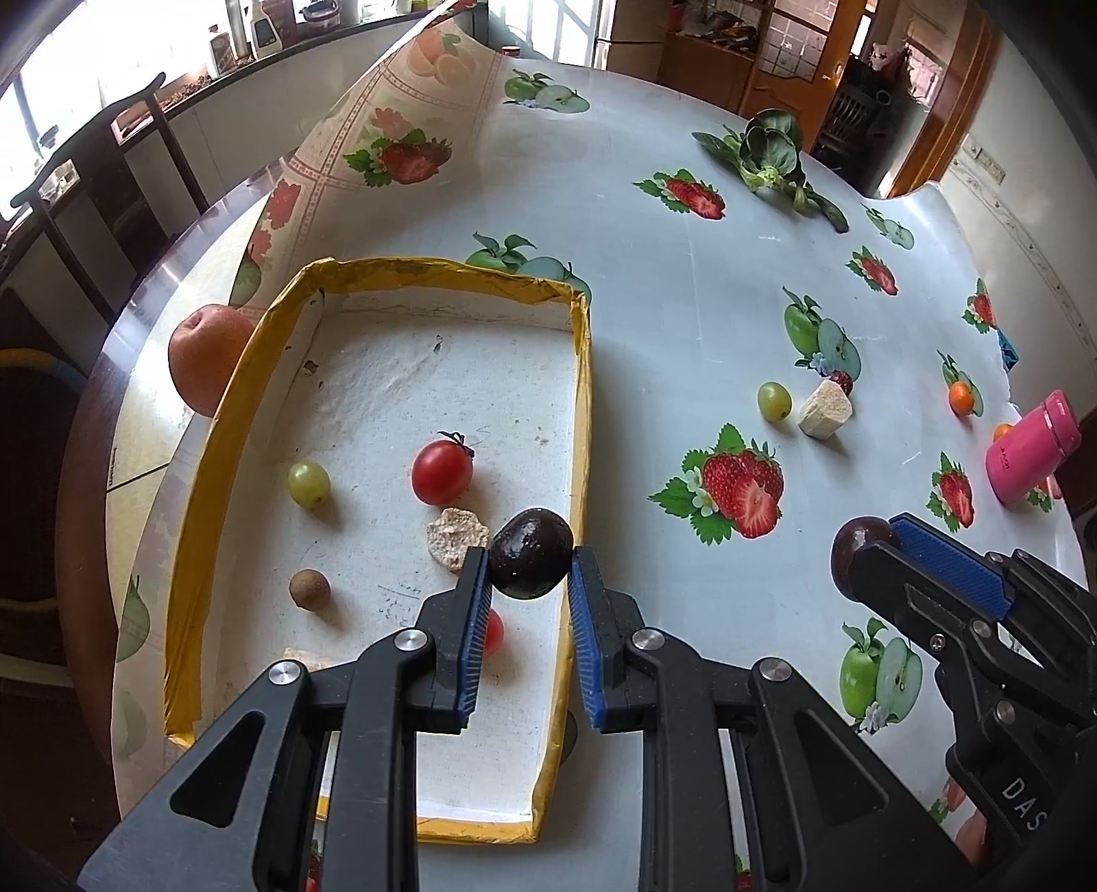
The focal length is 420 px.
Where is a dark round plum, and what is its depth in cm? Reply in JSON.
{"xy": [531, 549], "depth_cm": 11.3}
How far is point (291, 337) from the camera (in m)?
0.233
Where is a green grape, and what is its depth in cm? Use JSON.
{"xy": [310, 484], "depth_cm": 20.0}
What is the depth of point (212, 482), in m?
0.178
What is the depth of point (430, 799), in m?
0.151
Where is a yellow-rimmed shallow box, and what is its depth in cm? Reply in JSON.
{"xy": [378, 354], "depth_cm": 25.5}
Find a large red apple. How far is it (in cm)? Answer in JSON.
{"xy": [207, 342], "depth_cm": 19.6}
